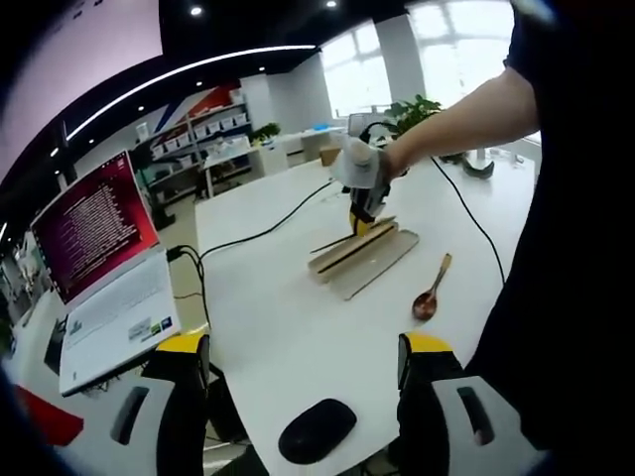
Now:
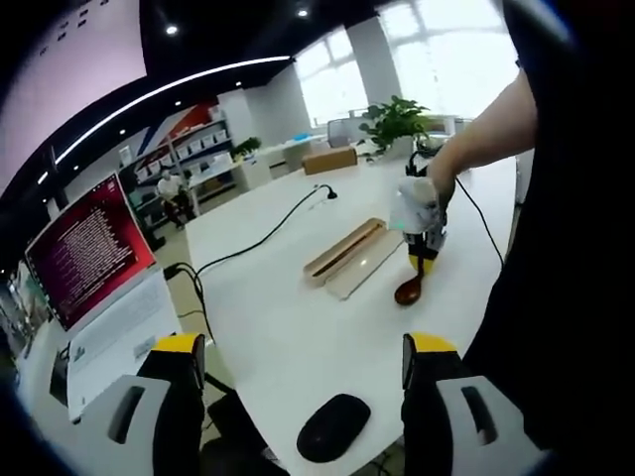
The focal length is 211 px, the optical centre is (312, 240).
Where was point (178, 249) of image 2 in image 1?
[186, 228]
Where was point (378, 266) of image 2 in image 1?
[385, 269]
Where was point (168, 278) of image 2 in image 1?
[170, 259]
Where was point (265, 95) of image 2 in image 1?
[288, 82]
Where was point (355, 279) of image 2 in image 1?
[360, 279]
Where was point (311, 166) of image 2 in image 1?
[328, 157]
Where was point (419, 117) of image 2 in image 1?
hidden
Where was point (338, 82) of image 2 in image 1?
[363, 76]
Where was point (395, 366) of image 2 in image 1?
[389, 375]
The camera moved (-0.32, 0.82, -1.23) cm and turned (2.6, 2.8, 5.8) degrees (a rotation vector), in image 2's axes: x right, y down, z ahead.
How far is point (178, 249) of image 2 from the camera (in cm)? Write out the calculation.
Match in image 1: (186, 228)
Lens distortion: too large to triangulate
Depth by eye ≈ 274.3 cm
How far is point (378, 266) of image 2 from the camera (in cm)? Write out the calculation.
Match in image 1: (385, 269)
Lens distortion: small
Corrected for the turn = (385, 269) rotated by (-2.6, -2.8, -5.8) degrees = (377, 271)
Disparity in y = 271 − 266 = 5 px, too small to triangulate
Depth by eye ≈ 40.8 cm
